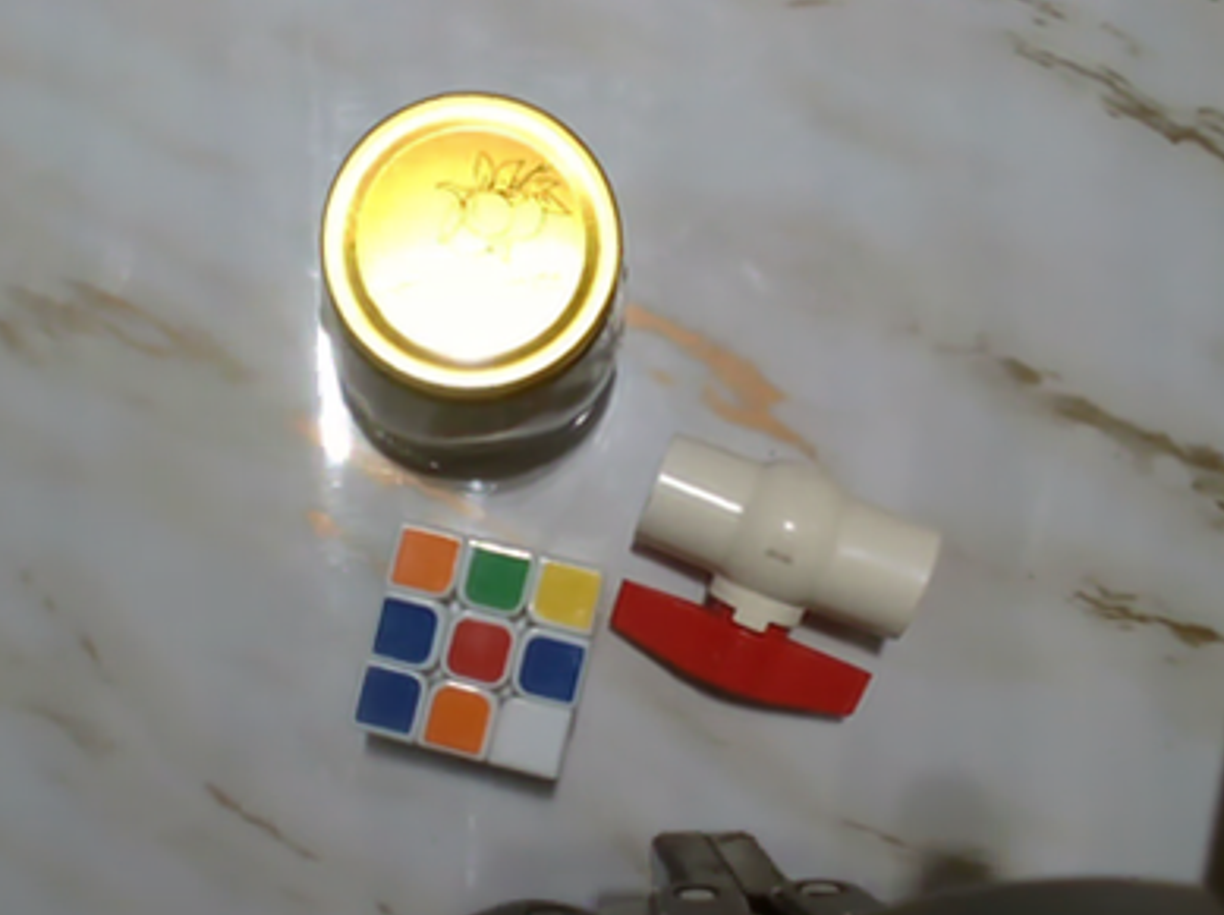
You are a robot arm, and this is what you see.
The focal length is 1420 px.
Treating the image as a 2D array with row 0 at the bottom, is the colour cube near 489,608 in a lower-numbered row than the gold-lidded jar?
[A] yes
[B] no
A
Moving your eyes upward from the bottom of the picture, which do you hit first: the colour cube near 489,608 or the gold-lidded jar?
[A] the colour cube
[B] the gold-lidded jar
A
